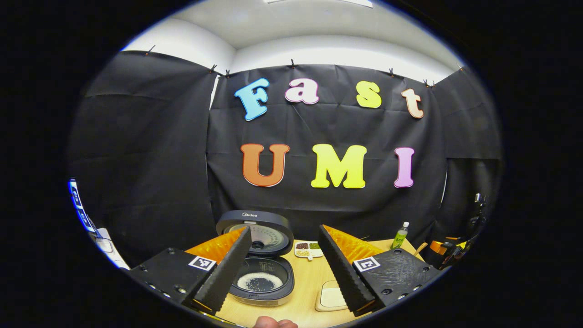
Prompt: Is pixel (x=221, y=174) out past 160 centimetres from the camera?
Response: No.

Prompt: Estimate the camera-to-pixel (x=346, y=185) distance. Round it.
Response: Around 82 centimetres.

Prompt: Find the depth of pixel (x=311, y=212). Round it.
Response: Around 83 centimetres.

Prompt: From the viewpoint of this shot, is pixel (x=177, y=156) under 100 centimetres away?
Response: Yes.

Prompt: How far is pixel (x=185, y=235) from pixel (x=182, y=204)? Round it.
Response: Around 25 centimetres.

